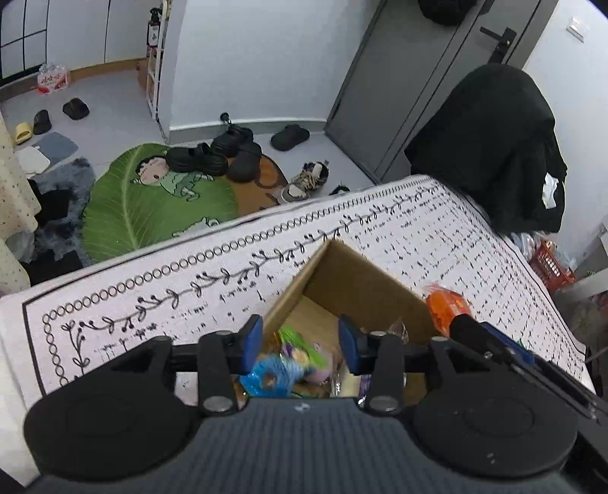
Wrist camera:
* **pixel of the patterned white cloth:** (151, 288)
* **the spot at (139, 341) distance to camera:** 228 mm
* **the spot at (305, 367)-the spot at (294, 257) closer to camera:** The spot at (305, 367)
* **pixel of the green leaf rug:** (151, 201)
